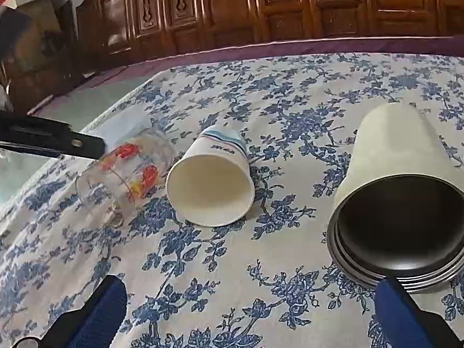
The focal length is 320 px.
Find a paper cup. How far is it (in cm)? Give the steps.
Location: (210, 187)
Opposite edges: (166, 185), (249, 169)
Size in the image = sqrt((249 - 166)^2 + (185 - 169)^2) = 85 px
True size: about 6.9 cm
Depth = focal length * true size / size in the image = 320 * 6.9 / 85 = 26.0 cm
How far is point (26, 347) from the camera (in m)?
0.065
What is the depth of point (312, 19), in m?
1.118
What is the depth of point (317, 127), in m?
0.374
